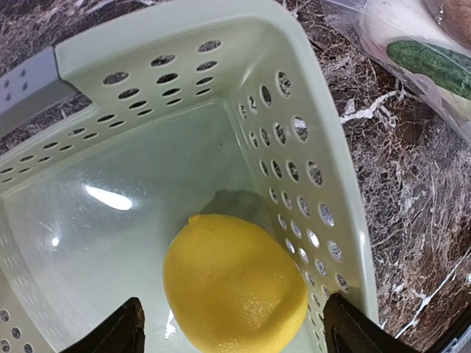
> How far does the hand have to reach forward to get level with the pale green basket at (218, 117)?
0.08m
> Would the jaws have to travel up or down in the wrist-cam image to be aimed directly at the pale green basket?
Up
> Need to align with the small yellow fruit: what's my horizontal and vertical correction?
0.00m right, then 0.01m up
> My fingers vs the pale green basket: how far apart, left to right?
0.01m left
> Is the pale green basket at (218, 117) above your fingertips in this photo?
Yes
